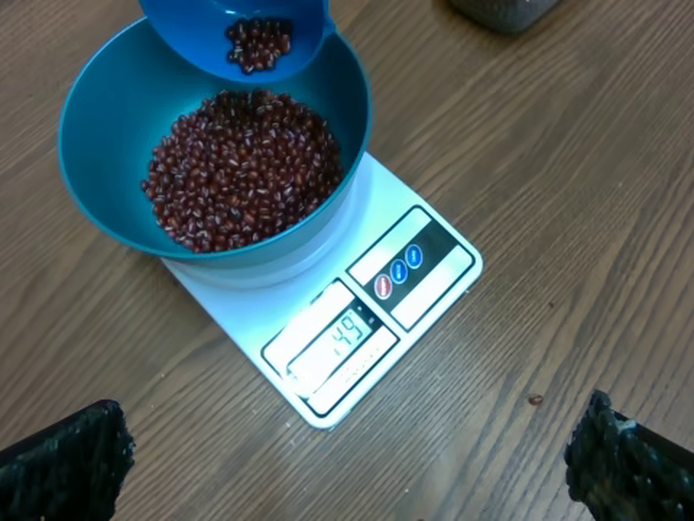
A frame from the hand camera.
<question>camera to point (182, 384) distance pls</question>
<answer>Somewhere near 30.1 cm.</answer>
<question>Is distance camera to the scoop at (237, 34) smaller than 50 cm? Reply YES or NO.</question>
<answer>YES</answer>
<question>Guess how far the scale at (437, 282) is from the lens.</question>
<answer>Maybe 30.0 cm.</answer>
